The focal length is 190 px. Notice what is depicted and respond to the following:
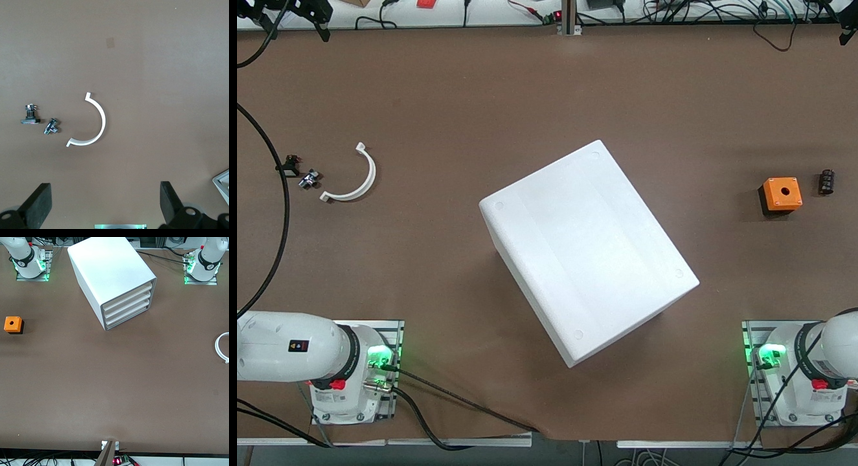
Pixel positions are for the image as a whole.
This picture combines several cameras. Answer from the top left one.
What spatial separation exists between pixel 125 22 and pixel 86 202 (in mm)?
619

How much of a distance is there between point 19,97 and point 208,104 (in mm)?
614

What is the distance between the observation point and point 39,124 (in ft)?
2.046

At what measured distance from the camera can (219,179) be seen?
1.977ft

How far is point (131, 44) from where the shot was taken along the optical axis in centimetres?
56.2

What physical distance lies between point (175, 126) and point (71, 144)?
35.2cm

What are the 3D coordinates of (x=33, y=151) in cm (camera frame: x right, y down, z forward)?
(-28.2, 13.0, 64.4)

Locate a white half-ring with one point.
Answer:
(103, 121)

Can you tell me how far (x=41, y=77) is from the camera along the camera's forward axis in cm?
59.6

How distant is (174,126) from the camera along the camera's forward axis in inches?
23.58

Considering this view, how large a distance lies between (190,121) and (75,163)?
0.410 meters

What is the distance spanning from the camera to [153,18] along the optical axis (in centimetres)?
54.5

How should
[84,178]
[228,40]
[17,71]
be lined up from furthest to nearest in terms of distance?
[84,178]
[17,71]
[228,40]

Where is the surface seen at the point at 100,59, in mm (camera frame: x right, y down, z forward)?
(-42, -170, 575)

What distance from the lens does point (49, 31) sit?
57.0cm

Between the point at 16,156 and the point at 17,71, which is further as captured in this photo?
the point at 16,156

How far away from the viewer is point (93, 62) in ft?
1.896

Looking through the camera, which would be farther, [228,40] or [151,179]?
[151,179]
